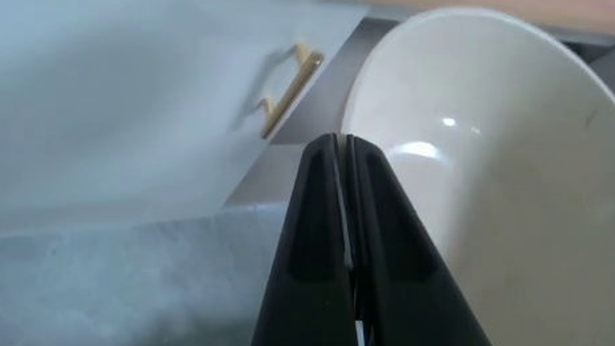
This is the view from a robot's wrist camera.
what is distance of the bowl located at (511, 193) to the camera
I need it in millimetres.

194mm.

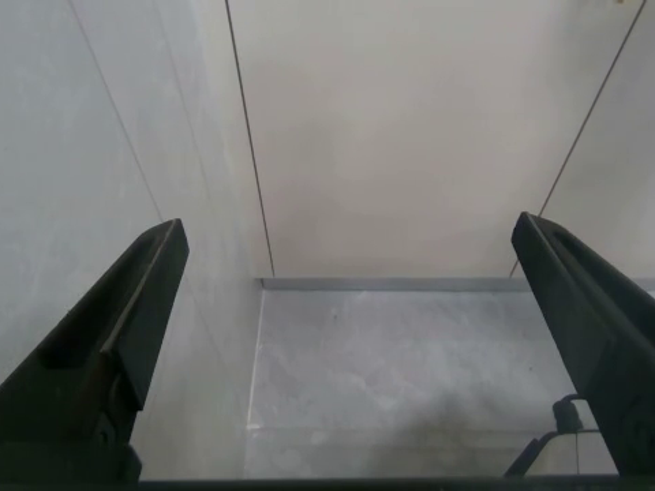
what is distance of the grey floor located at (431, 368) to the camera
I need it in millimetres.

743mm.

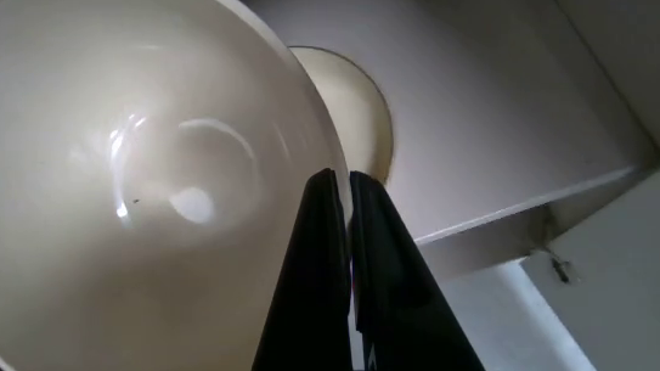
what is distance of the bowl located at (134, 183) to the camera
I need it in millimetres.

181mm.

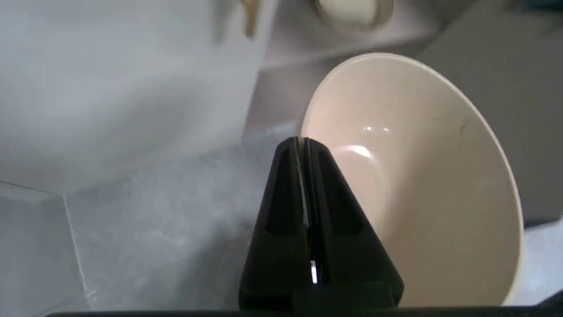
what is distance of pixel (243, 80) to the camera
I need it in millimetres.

408mm.

